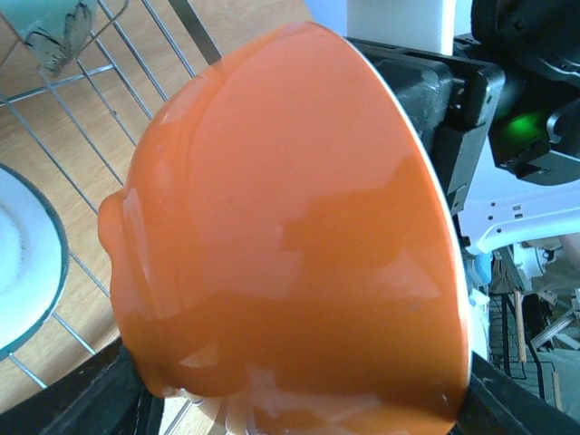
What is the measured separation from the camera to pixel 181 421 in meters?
0.280

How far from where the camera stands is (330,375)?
6.4 cm

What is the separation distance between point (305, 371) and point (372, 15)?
153mm

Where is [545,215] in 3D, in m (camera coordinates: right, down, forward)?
(0.309, 0.001, 0.420)

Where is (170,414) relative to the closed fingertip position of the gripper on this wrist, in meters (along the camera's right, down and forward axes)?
(-0.092, 0.122, 0.180)

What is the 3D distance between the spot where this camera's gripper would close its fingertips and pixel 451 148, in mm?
98

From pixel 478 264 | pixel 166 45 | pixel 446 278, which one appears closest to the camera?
pixel 446 278

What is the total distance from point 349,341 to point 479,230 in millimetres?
462

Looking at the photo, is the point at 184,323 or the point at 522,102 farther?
the point at 522,102

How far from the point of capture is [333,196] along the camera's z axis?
0.198 feet

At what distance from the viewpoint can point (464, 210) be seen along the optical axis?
0.467 metres

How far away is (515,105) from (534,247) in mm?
1337

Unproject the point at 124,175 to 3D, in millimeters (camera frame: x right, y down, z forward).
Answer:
(-135, -33, 293)

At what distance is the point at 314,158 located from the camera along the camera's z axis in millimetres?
61

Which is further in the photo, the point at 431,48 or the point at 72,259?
the point at 72,259

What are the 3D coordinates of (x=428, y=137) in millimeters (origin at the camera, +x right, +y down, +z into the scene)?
(54, -30, 136)

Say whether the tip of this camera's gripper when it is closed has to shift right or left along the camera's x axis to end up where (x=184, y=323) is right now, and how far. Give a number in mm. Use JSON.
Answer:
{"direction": "left", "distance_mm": 19}

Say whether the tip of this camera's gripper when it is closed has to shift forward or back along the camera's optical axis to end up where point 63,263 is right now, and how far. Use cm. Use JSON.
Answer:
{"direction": "forward", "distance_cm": 8.4}

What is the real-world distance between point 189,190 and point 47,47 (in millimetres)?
178

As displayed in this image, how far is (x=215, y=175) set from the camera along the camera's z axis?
0.201ft

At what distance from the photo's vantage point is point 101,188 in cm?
27.7

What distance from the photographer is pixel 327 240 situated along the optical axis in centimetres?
5.8

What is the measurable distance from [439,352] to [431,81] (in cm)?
8.8

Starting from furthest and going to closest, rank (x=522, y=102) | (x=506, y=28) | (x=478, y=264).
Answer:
(x=478, y=264), (x=522, y=102), (x=506, y=28)

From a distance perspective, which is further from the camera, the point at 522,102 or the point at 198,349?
the point at 522,102

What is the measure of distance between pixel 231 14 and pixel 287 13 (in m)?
0.146

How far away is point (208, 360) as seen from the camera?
63mm
